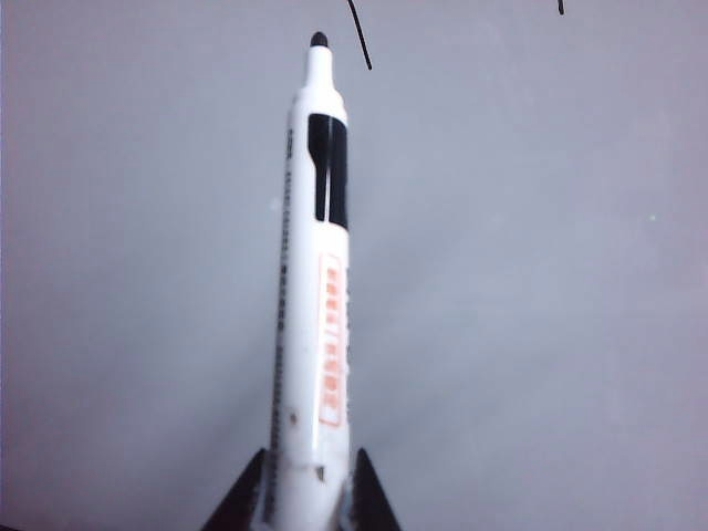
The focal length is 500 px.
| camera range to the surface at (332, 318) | 9.7 centimetres. |
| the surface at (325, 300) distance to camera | 9.8 centimetres. |
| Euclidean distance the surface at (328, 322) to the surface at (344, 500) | 3.1 centimetres. |
